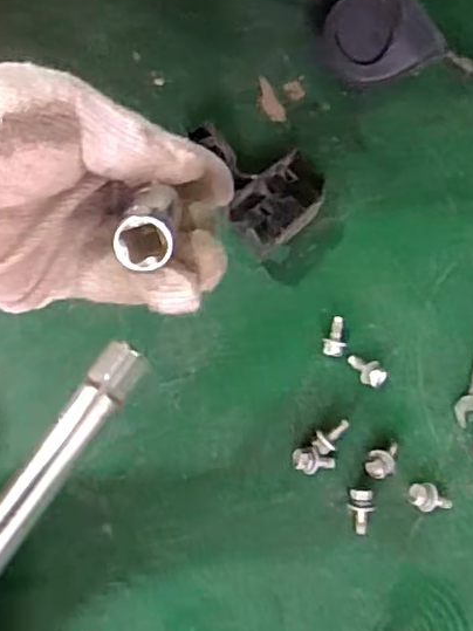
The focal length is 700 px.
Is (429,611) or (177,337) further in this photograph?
(177,337)

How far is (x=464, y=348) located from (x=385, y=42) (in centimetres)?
25.5

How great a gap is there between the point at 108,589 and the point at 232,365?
0.16 meters

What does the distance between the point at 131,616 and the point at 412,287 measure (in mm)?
295

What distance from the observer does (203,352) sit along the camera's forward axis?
0.50 m

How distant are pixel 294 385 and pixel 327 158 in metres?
0.20

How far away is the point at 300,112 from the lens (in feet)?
1.93

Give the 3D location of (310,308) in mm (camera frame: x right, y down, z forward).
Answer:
(55, -6, 514)

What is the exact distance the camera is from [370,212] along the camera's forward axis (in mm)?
551

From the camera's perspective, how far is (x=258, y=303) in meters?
0.52

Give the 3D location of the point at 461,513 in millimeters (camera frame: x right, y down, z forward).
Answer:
(145, 127, 461)

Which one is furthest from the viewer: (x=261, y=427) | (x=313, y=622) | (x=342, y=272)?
(x=342, y=272)

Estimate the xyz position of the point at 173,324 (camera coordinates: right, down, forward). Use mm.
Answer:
(-46, 6, 508)

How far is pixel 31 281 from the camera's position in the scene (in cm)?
26.1

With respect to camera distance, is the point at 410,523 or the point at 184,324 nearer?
the point at 410,523

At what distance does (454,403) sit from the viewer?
0.49 metres

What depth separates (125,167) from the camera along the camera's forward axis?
26.5 cm

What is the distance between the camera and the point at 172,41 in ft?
2.04

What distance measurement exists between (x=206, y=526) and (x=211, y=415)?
7.1cm

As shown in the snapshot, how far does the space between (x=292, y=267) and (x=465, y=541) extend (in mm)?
219

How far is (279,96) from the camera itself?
58.8 cm

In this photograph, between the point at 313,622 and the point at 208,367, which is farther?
the point at 208,367

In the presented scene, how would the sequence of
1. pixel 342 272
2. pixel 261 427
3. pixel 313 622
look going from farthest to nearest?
pixel 342 272 → pixel 261 427 → pixel 313 622
